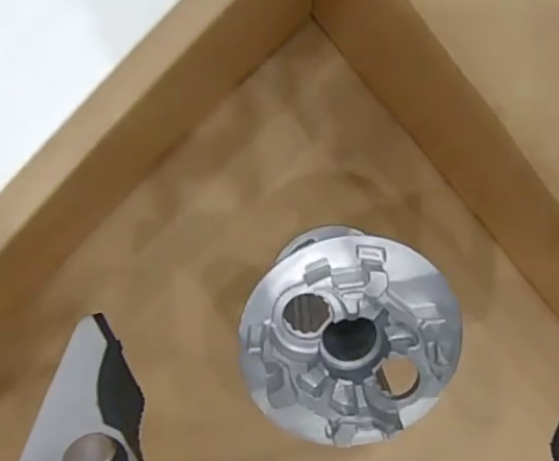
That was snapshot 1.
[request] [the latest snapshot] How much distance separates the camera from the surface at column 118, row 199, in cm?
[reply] 17.4
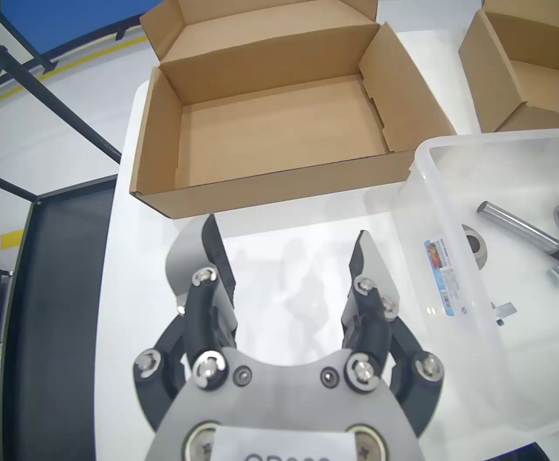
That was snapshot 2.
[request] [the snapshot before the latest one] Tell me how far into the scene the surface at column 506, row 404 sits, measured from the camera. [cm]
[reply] 19.7
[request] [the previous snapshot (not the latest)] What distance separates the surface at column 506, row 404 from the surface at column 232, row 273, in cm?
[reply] 12.7
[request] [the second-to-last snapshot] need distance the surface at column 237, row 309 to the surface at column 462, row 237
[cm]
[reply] 8.8
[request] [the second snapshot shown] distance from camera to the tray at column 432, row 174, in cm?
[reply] 15.2
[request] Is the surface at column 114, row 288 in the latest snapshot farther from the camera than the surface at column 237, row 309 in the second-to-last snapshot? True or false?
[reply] True.
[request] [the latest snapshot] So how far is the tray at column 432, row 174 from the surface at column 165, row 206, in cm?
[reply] 25.2
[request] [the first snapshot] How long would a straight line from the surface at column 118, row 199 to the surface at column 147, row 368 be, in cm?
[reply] 6.7
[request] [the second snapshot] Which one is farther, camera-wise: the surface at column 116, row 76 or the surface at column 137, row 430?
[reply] surface at column 116, row 76
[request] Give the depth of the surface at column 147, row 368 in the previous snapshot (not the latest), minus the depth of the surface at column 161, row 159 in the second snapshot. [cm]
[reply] -5.0
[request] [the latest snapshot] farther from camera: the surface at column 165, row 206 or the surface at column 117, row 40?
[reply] surface at column 117, row 40
